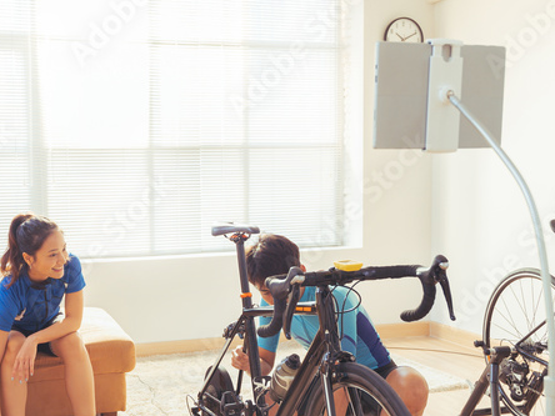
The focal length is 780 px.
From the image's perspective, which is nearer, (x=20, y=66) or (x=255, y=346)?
(x=255, y=346)

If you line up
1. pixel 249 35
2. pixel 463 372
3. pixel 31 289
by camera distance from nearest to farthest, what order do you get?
pixel 31 289 → pixel 463 372 → pixel 249 35

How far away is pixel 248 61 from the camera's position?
537 cm

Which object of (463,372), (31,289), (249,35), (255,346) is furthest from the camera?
(249,35)

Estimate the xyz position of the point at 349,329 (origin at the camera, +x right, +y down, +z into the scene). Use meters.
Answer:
(0.21, 0.37, 2.38)

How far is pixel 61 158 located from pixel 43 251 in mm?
2036

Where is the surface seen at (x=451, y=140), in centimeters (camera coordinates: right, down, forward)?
(42, -16, 194)

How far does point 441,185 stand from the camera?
553 cm

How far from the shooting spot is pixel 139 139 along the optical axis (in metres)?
5.07

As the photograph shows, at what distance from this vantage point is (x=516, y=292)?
4516 millimetres

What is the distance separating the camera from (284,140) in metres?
5.47

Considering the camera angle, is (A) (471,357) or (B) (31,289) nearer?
(B) (31,289)

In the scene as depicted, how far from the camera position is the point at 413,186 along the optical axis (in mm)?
5584

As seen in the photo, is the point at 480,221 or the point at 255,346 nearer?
the point at 255,346

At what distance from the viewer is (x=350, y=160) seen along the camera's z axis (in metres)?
5.58

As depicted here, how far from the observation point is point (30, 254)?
2.94 m

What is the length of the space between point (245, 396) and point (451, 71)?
8.43ft

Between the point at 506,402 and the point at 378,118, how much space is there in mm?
1894

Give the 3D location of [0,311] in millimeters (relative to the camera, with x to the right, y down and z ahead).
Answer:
(-1080, 404, 2973)

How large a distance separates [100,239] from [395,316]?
2168mm

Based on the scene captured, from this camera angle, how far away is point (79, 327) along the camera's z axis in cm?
324

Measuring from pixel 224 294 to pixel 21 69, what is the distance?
6.27 feet

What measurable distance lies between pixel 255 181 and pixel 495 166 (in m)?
1.55
